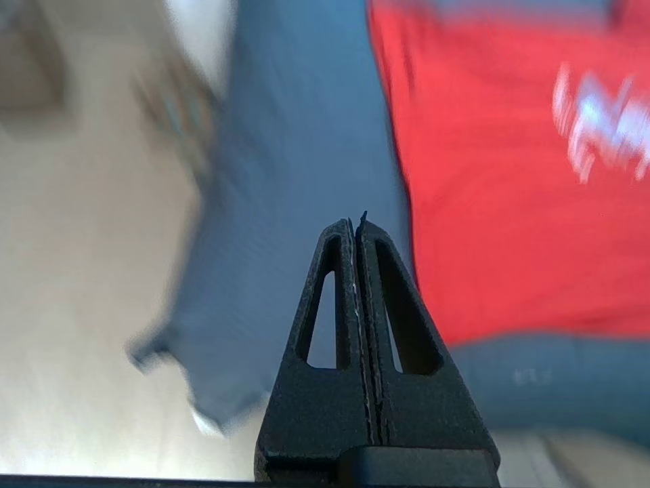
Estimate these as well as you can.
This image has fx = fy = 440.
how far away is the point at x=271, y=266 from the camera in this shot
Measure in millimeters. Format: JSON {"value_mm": 379}
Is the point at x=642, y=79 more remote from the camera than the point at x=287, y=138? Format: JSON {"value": true}
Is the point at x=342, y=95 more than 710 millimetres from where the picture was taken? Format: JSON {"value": false}
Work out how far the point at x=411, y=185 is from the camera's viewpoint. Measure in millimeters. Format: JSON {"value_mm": 412}
